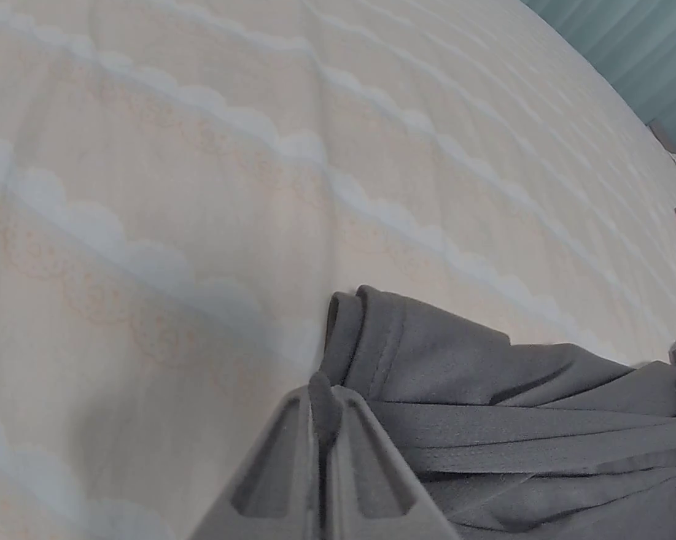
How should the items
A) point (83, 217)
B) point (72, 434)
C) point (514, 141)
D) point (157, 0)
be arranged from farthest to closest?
point (514, 141) > point (157, 0) > point (83, 217) > point (72, 434)

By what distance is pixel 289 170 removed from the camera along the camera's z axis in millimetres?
136

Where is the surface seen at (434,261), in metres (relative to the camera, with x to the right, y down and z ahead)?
(0.047, -0.004, 0.153)

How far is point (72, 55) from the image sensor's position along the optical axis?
109 millimetres

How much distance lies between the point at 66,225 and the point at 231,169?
0.07m

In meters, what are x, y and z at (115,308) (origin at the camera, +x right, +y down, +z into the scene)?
(-0.071, 0.014, 0.090)

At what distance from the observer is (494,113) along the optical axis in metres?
0.24

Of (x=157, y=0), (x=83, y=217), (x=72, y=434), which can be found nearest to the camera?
(x=72, y=434)

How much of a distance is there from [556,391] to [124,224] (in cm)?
22.1

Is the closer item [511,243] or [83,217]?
[83,217]

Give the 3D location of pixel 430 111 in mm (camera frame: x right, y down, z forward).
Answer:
(65, -108, 200)

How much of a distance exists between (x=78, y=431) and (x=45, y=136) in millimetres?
113

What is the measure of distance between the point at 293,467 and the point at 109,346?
68 millimetres

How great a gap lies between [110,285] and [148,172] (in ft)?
0.15

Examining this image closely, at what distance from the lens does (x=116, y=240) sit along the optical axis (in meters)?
0.10

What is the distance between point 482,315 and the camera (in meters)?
0.15

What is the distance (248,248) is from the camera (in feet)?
0.38

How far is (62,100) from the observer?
0.10 meters

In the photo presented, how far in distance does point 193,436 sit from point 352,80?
20.2 cm

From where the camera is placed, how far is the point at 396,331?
118mm

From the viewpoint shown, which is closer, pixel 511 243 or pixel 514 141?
pixel 511 243

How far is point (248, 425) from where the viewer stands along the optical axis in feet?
0.32
